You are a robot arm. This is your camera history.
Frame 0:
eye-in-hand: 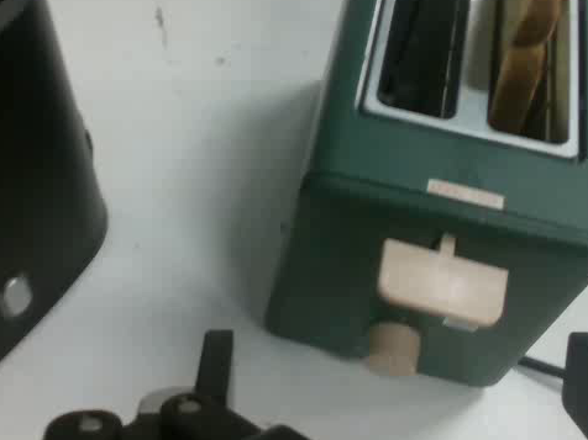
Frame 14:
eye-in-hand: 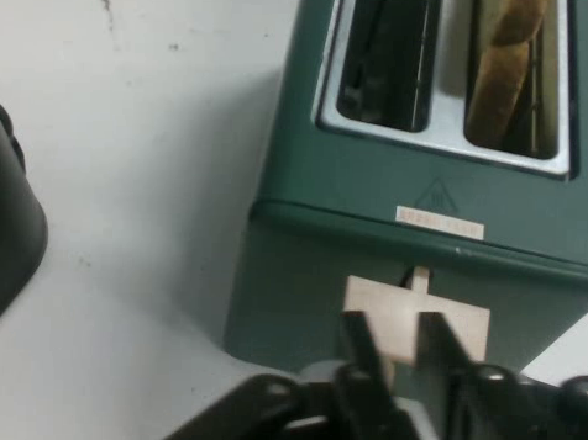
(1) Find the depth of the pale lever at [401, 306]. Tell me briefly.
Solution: Depth: 26.1 cm.
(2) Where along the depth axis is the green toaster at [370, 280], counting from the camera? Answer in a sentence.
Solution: I'd estimate 27.8 cm.
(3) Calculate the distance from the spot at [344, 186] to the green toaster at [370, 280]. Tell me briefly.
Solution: Close to 3.9 cm.
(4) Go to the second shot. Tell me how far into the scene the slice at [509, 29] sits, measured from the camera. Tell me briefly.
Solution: 27.4 cm.
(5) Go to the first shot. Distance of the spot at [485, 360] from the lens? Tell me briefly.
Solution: Close to 39.8 cm.
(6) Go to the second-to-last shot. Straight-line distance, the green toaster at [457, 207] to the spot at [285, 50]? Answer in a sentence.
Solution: I'd say 30.9 cm.
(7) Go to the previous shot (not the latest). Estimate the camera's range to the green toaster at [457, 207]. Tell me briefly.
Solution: Maybe 29.9 cm.
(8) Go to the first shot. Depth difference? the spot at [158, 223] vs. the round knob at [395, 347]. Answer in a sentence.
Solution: It's 10.1 cm farther away.
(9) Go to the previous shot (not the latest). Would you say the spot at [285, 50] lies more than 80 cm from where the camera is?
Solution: no
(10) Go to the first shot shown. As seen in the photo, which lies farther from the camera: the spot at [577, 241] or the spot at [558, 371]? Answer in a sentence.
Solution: The farther one is the spot at [558, 371].
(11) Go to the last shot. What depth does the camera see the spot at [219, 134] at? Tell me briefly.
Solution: Maybe 47.3 cm.
